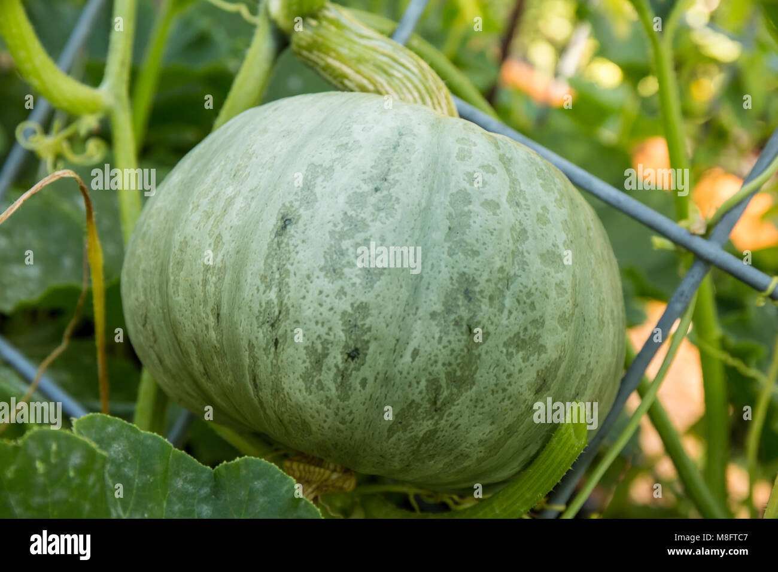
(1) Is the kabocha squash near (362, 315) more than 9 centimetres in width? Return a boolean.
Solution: True
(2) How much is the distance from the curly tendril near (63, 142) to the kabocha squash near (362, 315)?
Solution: Approx. 24.5 centimetres.
